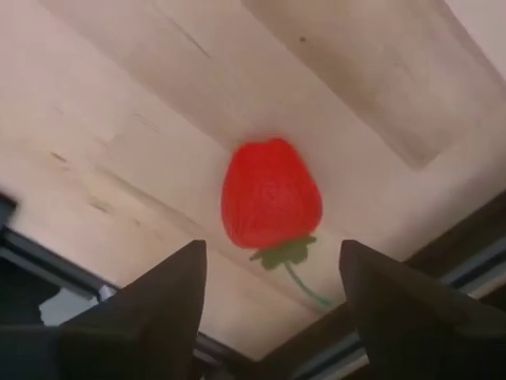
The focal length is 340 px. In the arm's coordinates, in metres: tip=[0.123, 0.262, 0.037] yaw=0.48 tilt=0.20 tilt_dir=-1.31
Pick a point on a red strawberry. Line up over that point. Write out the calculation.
Red strawberry: pixel (271, 195)
Where the gripper would land: (277, 223)
Offset right in the image ≈ -0.003 m
Offset up in the image ≈ 0.009 m
Image right, in the arm's axes = (cos(yaw), sin(yaw)) = (cos(0.48), sin(0.48)) = (0.887, 0.462)
Image up, in the arm's axes = (-sin(yaw), cos(yaw)) = (-0.462, 0.887)
Move = offset right × image right + offset up × image up = -0.003 × (0.887, 0.462) + 0.009 × (-0.462, 0.887) = (-0.007, 0.007) m
Target = tip + move = (0.123, 0.262) + (-0.007, 0.007) = (0.116, 0.269) m
Distance to move = √((-0.007)² + 0.007²) = 0.010 m
Lined up to begin with (within 0.02 m)? 0.010 < 0.02, so yes
